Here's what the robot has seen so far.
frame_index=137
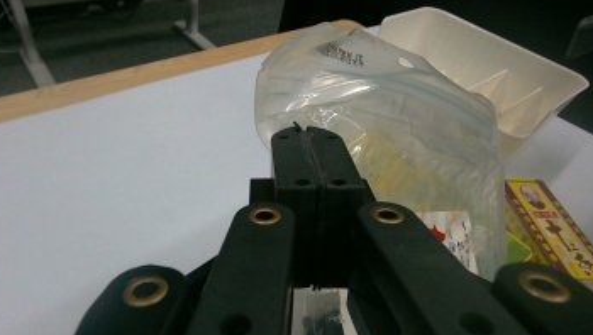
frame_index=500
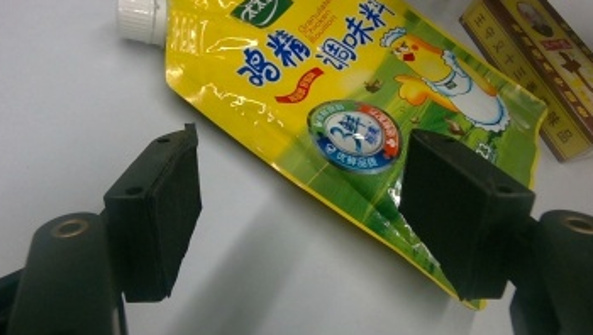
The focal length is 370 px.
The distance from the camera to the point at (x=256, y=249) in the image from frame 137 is 0.07 meters.
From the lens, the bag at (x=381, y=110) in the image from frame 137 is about 0.17 meters away.
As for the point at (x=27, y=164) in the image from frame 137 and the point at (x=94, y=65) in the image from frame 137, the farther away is the point at (x=94, y=65) in the image from frame 137.
